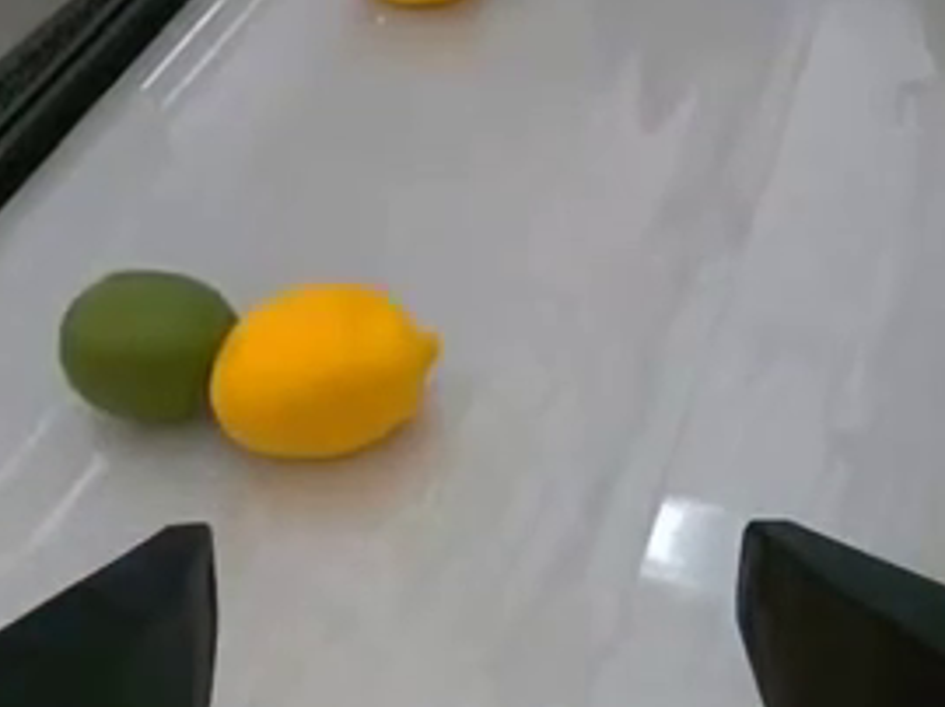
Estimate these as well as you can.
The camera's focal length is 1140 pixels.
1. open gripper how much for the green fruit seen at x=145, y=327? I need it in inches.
Approximately 2.0 inches
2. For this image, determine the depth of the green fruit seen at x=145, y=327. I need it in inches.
Approximately 14.2 inches
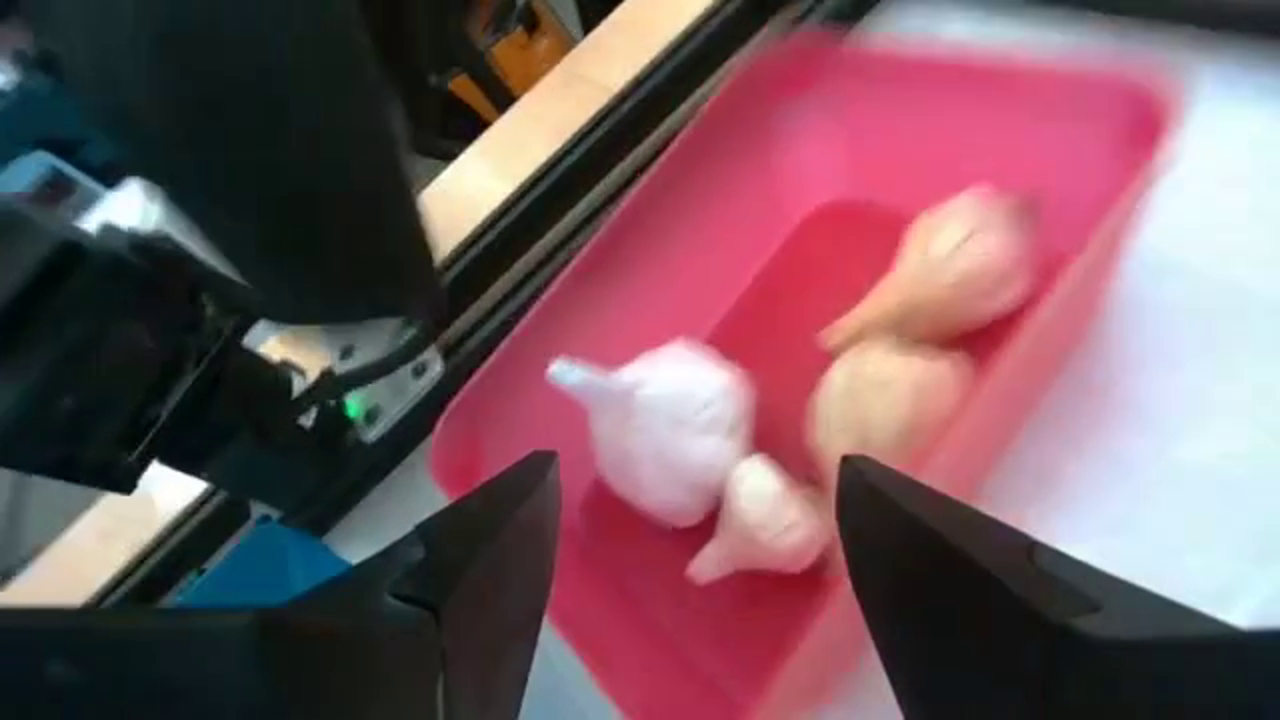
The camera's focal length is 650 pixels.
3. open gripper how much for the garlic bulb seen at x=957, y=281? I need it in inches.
Approximately 1.2 inches
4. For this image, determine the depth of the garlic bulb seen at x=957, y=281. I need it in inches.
Approximately 7.0 inches
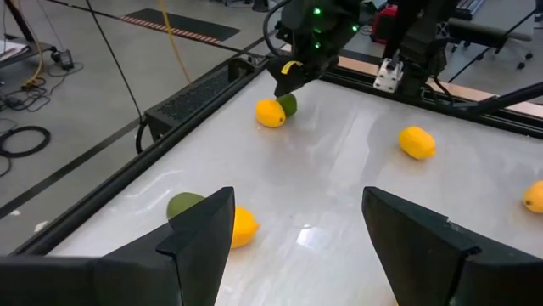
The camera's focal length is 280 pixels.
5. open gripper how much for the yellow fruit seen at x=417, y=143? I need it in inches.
Approximately 1.9 inches
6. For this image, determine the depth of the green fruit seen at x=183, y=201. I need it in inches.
Approximately 14.1 inches
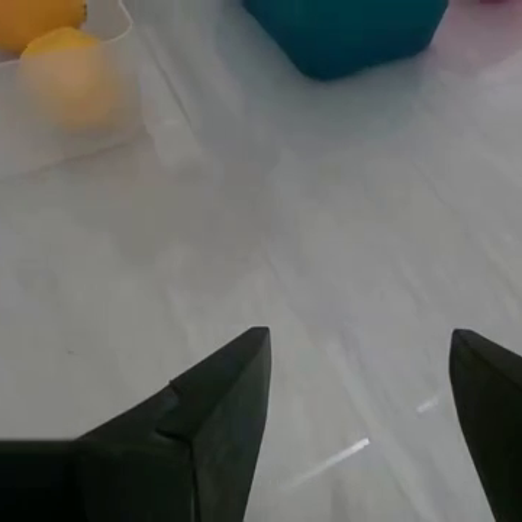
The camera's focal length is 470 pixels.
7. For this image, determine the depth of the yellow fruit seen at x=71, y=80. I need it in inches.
Approximately 9.5 inches
